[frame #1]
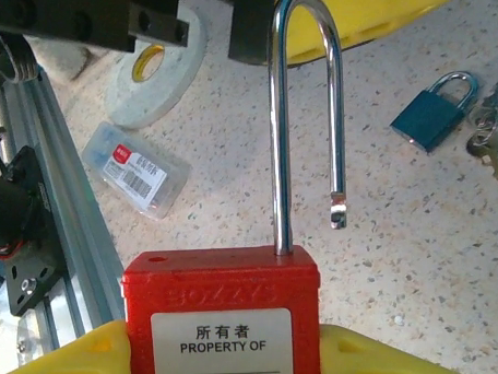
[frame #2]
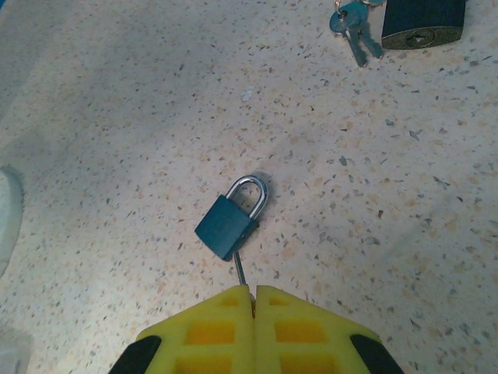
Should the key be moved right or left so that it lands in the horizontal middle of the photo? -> left
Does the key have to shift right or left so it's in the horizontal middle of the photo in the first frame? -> left
